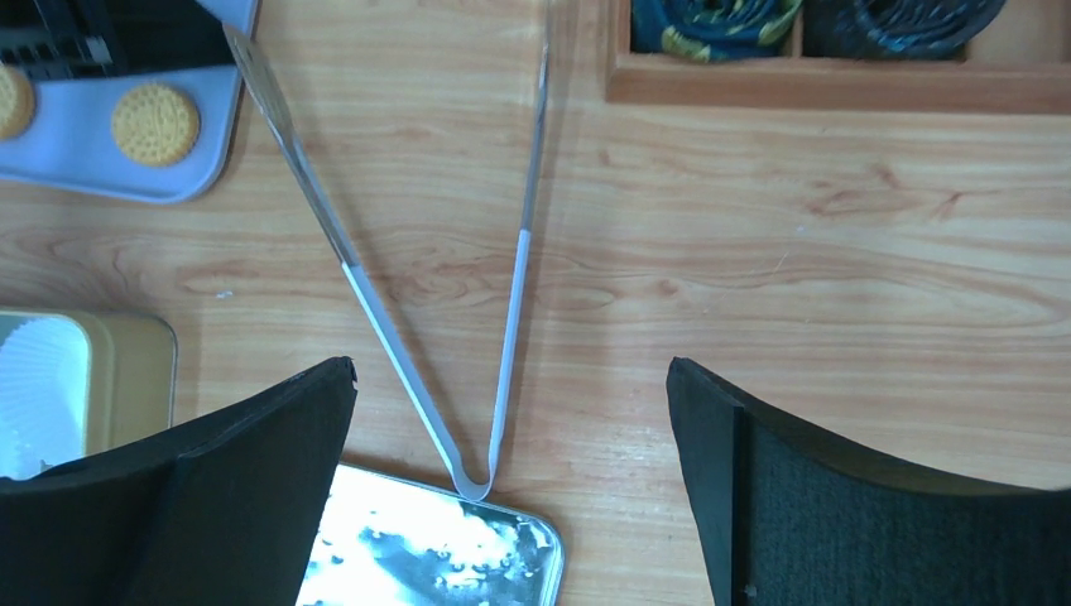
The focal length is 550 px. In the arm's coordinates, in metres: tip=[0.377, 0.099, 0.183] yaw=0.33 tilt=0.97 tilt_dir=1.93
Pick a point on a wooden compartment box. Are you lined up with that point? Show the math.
Wooden compartment box: pixel (1009, 78)
Spot straight below the gripper: (532, 362)
Offset right in the picture ≈ 0.237 m
Offset up in the picture ≈ 0.141 m
Picture right, in the arm's axes = (cos(yaw), sin(yaw)) = (cos(0.33), sin(0.33)) = (0.946, 0.324)
Picture up, in the arm's axes = (-sin(yaw), cos(yaw)) = (-0.324, 0.946)
Move = offset right * picture right + offset up * picture up = 0.237 * (0.946, 0.324) + 0.141 * (-0.324, 0.946) = (0.179, 0.210) m
Target = tip + move = (0.377, 0.099) + (0.179, 0.210) = (0.556, 0.309) m
Length of the move = sqrt(0.179^2 + 0.210^2) = 0.276 m
Lined up (within 0.02 m)? 0.276 >= 0.02, so no
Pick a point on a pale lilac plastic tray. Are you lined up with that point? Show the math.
Pale lilac plastic tray: pixel (65, 157)
Spot straight below the gripper: (532, 362)
Offset right in the picture ≈ -0.281 m
Offset up in the picture ≈ 0.122 m
Picture right, in the arm's axes = (cos(yaw), sin(yaw)) = (cos(0.33), sin(0.33)) = (0.946, 0.324)
Picture up, in the arm's axes = (-sin(yaw), cos(yaw)) = (-0.324, 0.946)
Move = offset right * picture right + offset up * picture up = -0.281 * (0.946, 0.324) + 0.122 * (-0.324, 0.946) = (-0.305, 0.024) m
Target = tip + move = (0.377, 0.099) + (-0.305, 0.024) = (0.072, 0.123) m
Length of the move = sqrt((-0.305)^2 + 0.024^2) = 0.306 m
Lined up (within 0.02 m)? 0.306 >= 0.02, so no
